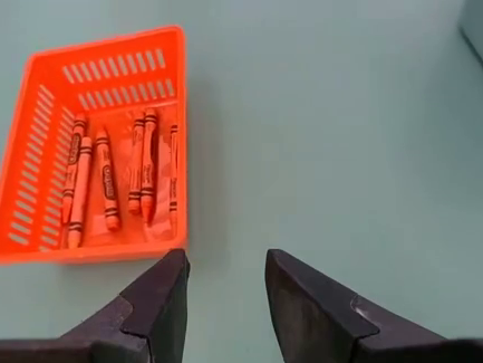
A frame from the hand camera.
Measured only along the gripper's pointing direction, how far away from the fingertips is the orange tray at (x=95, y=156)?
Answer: About 18.5 cm.
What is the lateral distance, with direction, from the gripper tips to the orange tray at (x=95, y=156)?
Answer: Maybe 8.8 cm left.
